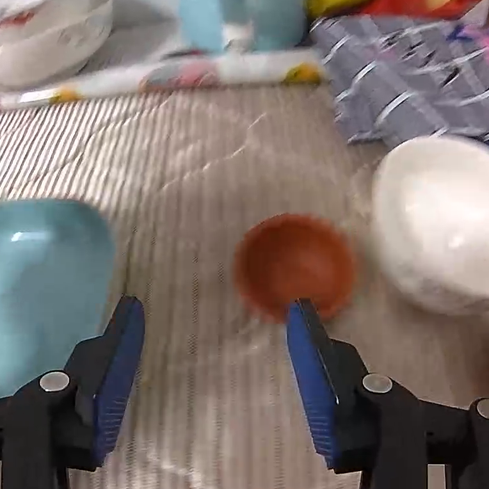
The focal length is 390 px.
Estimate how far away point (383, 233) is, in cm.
19.9
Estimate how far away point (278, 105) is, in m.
0.361
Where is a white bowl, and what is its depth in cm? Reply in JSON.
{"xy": [458, 223], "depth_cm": 23.3}
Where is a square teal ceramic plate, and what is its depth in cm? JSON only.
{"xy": [17, 286], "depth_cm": 24.3}
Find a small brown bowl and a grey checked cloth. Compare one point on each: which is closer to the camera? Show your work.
Small brown bowl: pixel (291, 257), depth ~ 24.3 cm
Grey checked cloth: pixel (405, 78), depth ~ 28.3 cm
Depths: 24.3 < 28.3
Closer: small brown bowl
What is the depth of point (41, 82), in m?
0.392
